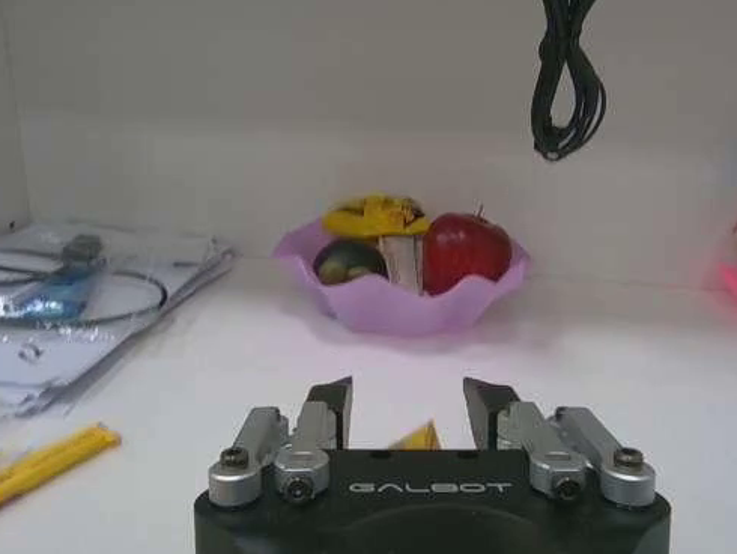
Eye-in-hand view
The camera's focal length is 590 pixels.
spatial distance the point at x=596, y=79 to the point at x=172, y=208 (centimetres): 46.0
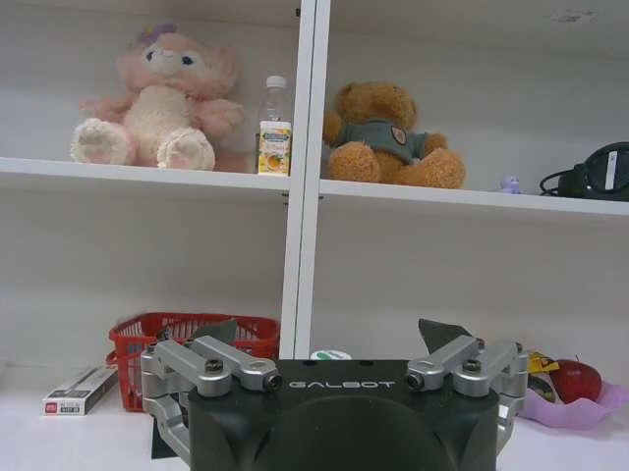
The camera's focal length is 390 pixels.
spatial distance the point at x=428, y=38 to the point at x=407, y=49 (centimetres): 4.5
